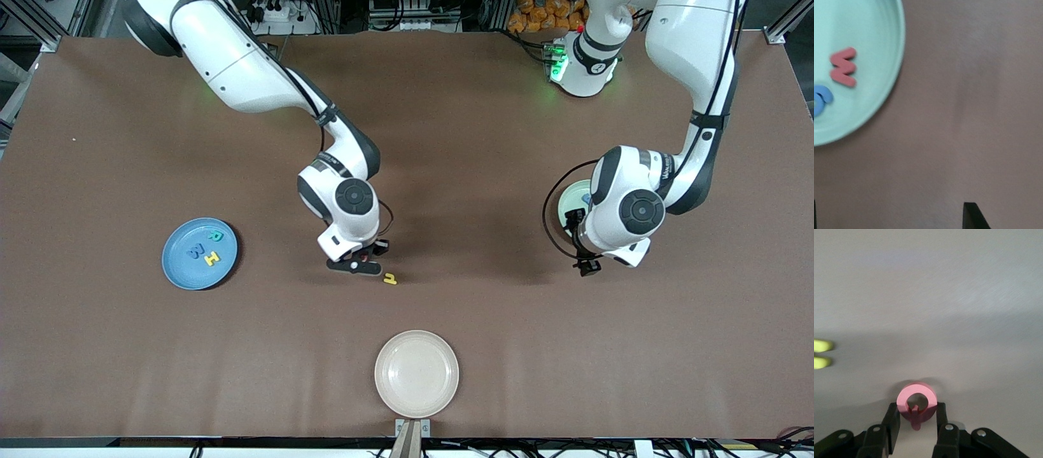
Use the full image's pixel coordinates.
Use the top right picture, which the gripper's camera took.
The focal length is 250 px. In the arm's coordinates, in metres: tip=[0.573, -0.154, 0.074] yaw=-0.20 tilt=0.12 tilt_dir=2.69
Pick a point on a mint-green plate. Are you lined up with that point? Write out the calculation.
Mint-green plate: pixel (885, 7)
Going straight down, the gripper lands at: (905, 178)
Error right in the image ≈ -0.012 m
Error up in the image ≈ 0.161 m
Image right, in the arm's axes = (cos(yaw), sin(yaw)) = (cos(-0.20), sin(-0.20)) = (0.980, -0.199)
Image up, in the arm's axes = (-sin(yaw), cos(yaw)) = (0.199, 0.980)
Move = error right × image right + error up × image up = -0.012 × (0.980, -0.199) + 0.161 × (0.199, 0.980) = (0.020, 0.160) m
New position = tip + move = (0.573, -0.154) + (0.020, 0.160) = (0.593, 0.006) m
Distance to move = √(0.020² + 0.160²) = 0.161 m
Lined up (within 0.02 m)? 0.161 ≥ 0.02, so no
